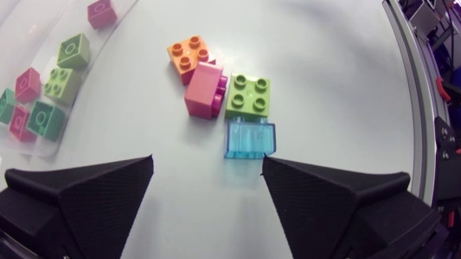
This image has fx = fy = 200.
A gripper closing on the green brick @ (246, 106) needs an opening of about 0.030m.
The Euclidean distance from the orange duplo brick @ (187, 51) to the green brick @ (246, 106) measures 0.067m.
